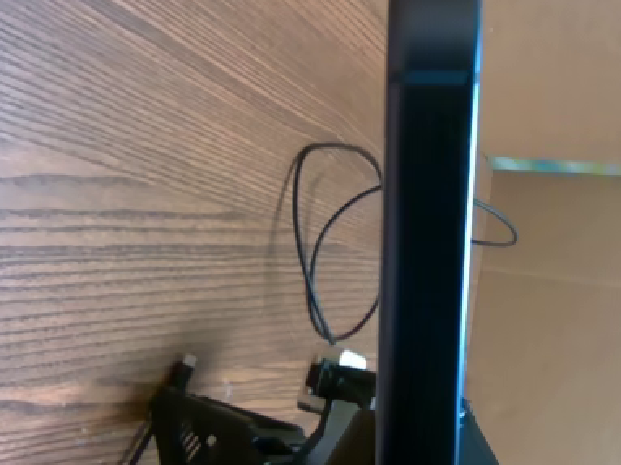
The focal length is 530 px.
[INFO] estimated depth of the point at x=102, y=277: 32.2 centimetres
[INFO] the point at x=169, y=358 depth: 37.0 centimetres
[INFO] farther item, the point at x=542, y=355 vs the point at x=41, y=274: The point at x=542, y=355
[INFO] lens-to-point at x=111, y=339 distance: 33.0 centimetres
[INFO] the point at x=411, y=363 or the point at x=565, y=285 farther away: The point at x=565, y=285
[INFO] the point at x=542, y=355–the point at x=111, y=339 distance: 88.3 centimetres
